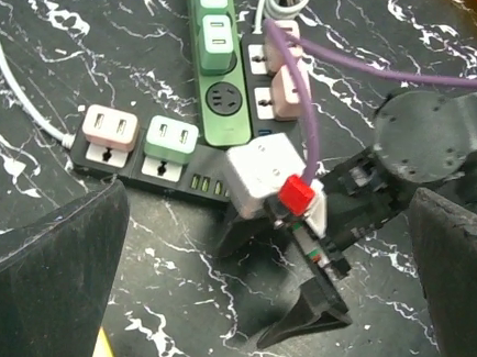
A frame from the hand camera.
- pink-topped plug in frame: yes
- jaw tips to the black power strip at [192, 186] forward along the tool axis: 6.3 in
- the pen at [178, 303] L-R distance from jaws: no pen visible
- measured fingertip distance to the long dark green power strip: 12.7 in
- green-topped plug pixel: [170, 136]
